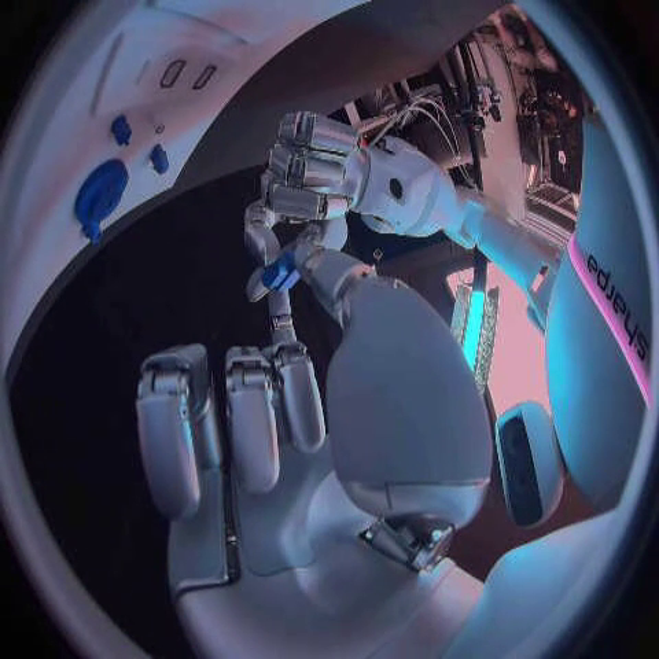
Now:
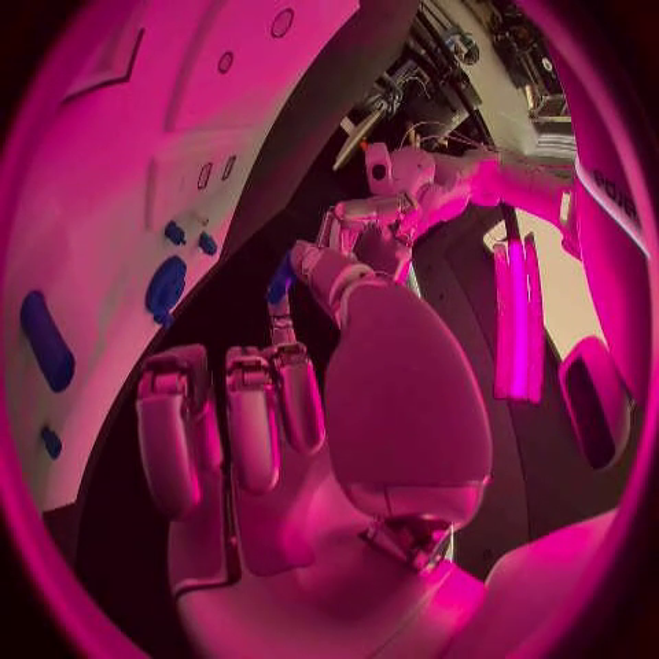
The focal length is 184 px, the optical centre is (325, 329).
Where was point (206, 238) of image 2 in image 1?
[159, 151]
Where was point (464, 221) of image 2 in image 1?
[433, 255]
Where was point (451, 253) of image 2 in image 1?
[412, 277]
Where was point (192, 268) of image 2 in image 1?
[136, 182]
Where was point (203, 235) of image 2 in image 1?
[157, 147]
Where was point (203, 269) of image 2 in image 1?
[150, 190]
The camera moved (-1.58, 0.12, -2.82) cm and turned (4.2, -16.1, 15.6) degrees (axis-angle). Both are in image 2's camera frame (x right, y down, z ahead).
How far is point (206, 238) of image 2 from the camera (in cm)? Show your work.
Same point in image 1: (159, 151)
Lens distortion: too large to triangulate
Depth by eye ≈ 19.7 cm
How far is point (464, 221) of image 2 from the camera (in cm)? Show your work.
Same point in image 1: (433, 255)
Lens distortion: too large to triangulate
Depth by eye ≈ 176.4 cm
